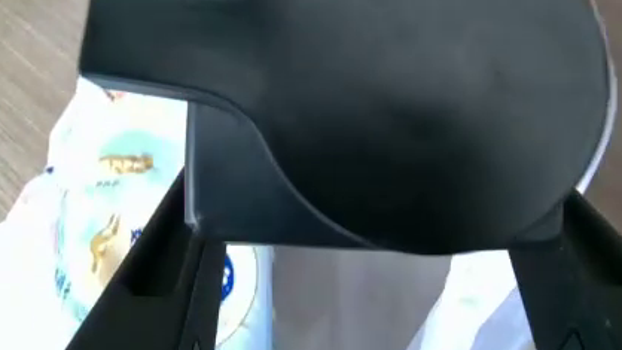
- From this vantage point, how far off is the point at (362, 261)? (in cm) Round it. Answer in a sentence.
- Seen from the camera, the point at (362, 261) lies at a depth of 25 cm.
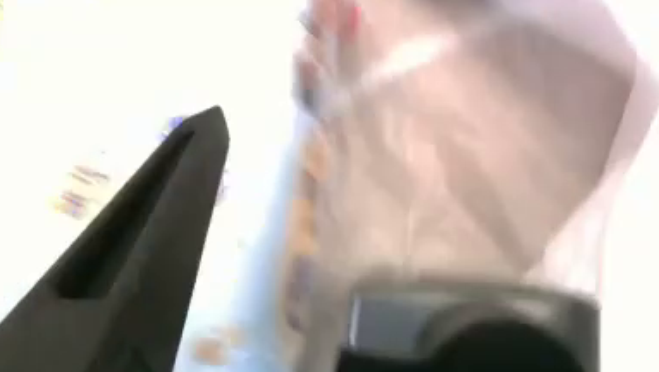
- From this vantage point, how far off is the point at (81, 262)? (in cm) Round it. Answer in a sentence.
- Seen from the camera, the point at (81, 262) lies at a depth of 9 cm.
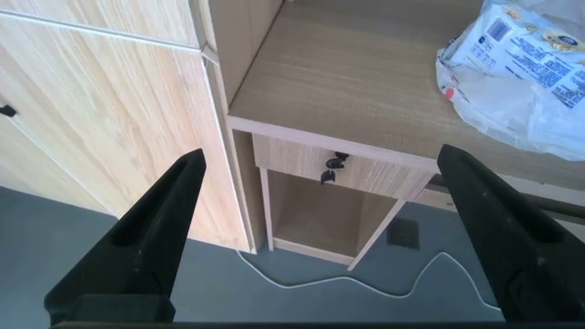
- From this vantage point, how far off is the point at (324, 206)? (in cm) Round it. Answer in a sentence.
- Seen from the camera, the point at (324, 206) lies at a depth of 98 cm.
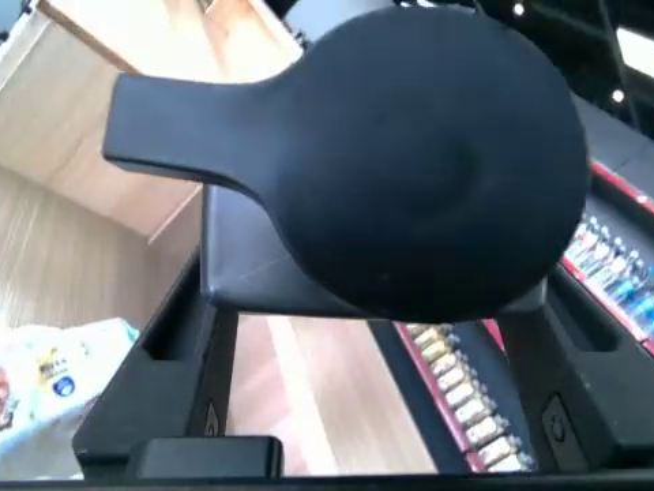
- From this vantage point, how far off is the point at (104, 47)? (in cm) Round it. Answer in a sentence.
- Seen from the camera, the point at (104, 47) lies at a depth of 62 cm.
